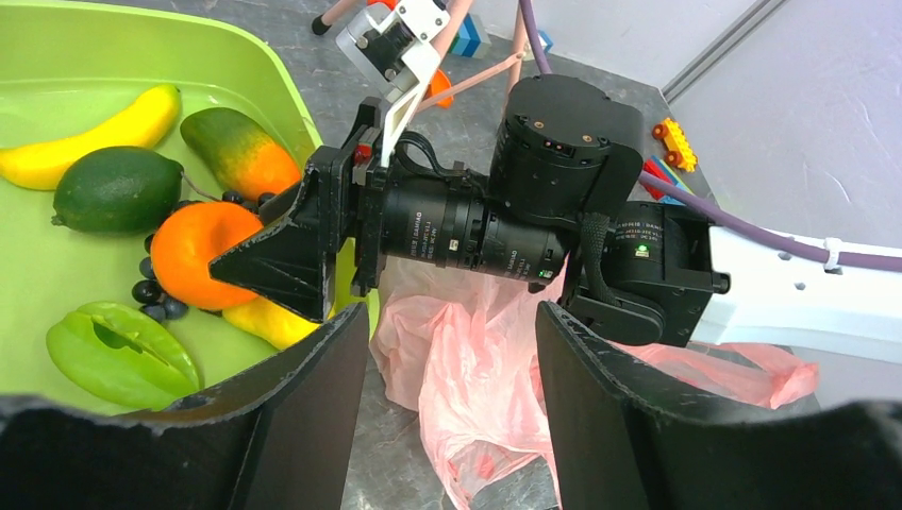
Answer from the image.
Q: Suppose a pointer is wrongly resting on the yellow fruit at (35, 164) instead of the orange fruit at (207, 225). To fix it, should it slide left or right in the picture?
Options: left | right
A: right
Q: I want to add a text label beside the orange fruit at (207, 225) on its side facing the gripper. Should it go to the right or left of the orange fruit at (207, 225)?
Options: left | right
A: right
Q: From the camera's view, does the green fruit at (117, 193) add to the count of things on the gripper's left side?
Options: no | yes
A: yes
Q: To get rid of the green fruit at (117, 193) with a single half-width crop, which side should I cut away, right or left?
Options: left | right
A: left
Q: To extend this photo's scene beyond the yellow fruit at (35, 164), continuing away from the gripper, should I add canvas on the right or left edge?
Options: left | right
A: left
